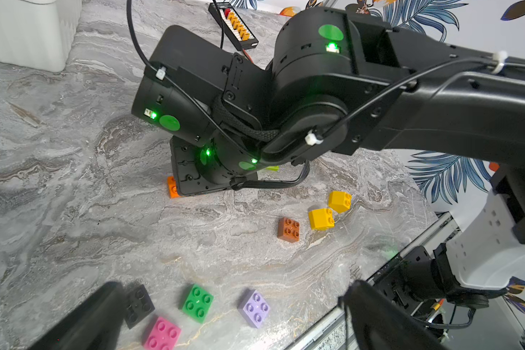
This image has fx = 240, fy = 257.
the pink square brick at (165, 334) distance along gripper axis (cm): 10
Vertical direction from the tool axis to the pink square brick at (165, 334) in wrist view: down
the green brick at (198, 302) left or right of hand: left
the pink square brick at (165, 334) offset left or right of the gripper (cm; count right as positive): -8
